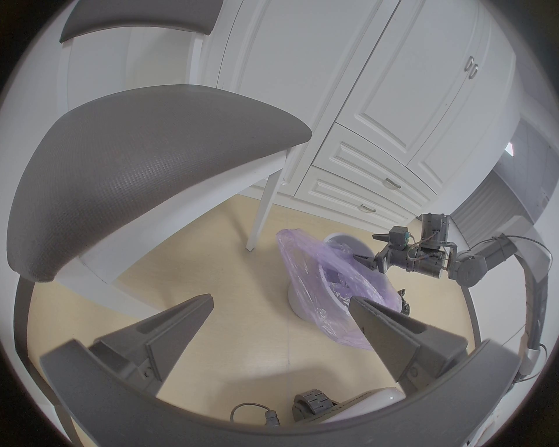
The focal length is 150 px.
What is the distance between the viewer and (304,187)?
652 mm

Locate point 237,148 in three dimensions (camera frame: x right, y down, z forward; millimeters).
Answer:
(-33, -61, 111)

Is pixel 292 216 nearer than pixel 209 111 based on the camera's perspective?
No

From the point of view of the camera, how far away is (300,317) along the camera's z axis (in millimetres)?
435

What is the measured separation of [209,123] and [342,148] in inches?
20.86

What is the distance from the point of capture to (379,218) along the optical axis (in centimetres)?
78.7

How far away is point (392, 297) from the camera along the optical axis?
29.9 centimetres

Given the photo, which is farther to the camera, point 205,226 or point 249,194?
point 249,194

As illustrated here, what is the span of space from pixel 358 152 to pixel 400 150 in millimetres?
193

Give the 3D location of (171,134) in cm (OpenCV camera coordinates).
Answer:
(-7.2, -6.0, 7.8)

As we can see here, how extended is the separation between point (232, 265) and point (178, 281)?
0.180 metres

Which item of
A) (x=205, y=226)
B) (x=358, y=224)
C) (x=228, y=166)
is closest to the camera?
(x=228, y=166)

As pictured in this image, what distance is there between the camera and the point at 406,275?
0.770 metres

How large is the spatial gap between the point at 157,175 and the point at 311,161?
1.867 feet

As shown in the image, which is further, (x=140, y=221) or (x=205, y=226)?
(x=205, y=226)

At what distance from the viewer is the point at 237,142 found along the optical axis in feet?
0.365

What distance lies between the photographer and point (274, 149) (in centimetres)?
16.1

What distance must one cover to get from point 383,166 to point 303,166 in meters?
0.350

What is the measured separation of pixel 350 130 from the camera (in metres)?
0.447

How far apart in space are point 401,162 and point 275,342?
83.0 centimetres

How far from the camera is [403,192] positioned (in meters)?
0.620

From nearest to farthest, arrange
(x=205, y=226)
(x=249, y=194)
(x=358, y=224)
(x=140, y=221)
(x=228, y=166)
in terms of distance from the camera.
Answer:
(x=140, y=221), (x=228, y=166), (x=205, y=226), (x=249, y=194), (x=358, y=224)

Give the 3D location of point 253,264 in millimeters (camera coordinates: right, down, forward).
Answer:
(-89, 142, 515)
